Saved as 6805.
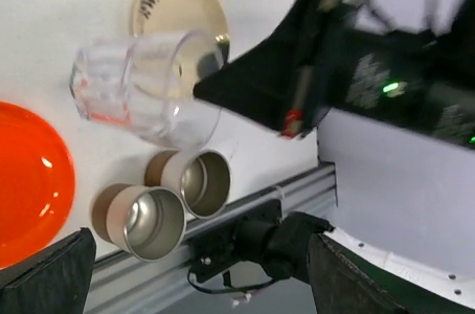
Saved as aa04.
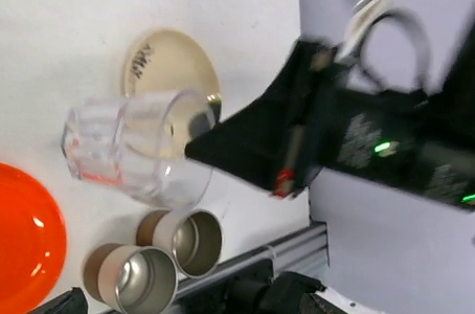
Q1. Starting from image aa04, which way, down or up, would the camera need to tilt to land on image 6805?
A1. Down

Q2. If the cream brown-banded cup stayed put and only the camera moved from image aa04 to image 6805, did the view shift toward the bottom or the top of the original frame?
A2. The bottom

